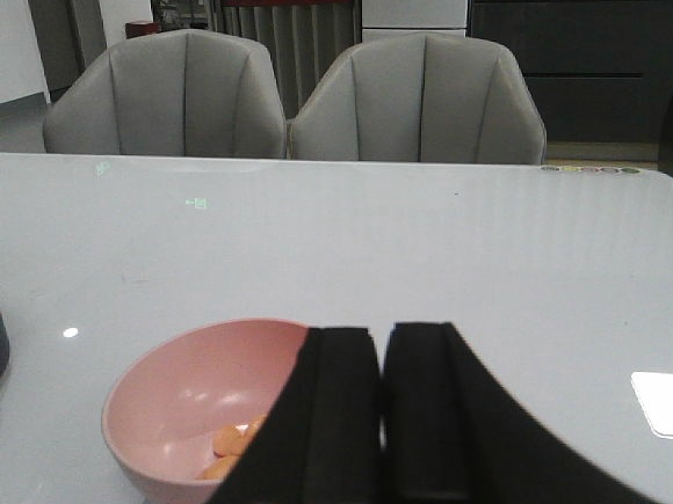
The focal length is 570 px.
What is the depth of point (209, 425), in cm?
35.9
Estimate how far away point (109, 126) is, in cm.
118.2
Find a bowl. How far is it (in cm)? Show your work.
Position in the image: (221, 375)
Edge pixels: (143, 357), (243, 424)
Size in pixels = √((243 - 143)² + (424 - 357)²) = 120 px
Real size ≈ 7.6 cm
Distance from the camera = focal length · real size / size in pixels = 570 · 7.6 / 120 = 36.1 cm
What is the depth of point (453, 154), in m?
1.135
